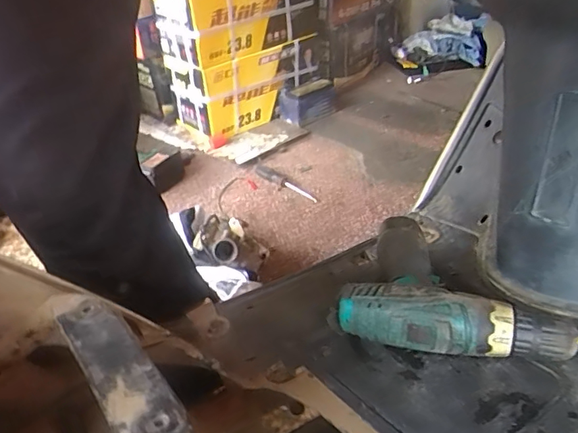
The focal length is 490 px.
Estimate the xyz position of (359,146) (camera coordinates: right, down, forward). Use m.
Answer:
(0.184, -0.184, 1.284)

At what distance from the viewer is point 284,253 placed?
0.964 m

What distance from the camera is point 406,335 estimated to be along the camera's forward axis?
0.413 metres

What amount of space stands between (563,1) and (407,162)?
731 millimetres

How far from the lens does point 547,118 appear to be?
1.476 feet

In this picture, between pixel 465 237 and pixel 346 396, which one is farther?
pixel 465 237

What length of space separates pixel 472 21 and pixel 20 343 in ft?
5.780

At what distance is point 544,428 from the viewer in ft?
1.162

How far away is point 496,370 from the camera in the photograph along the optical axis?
1.340 feet

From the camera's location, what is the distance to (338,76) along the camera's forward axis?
1449mm

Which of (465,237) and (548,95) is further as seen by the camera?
(465,237)

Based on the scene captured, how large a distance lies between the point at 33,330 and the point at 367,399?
24.8cm

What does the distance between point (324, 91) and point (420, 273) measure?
1.012 meters

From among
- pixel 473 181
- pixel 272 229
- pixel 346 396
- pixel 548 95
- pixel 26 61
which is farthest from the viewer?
pixel 272 229

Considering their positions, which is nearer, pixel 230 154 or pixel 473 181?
pixel 473 181

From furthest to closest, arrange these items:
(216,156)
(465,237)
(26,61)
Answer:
(216,156)
(465,237)
(26,61)

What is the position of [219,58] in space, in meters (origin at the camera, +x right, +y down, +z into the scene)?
(-0.170, -0.385, 1.196)

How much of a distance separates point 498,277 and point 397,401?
0.211 metres

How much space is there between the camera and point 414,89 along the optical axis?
61.41 inches

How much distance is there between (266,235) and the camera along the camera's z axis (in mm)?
1012

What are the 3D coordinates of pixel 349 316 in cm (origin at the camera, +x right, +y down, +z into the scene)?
(5.3, 8.7, 42.5)

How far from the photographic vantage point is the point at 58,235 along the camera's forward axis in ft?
1.193

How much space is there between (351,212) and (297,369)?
0.659 metres
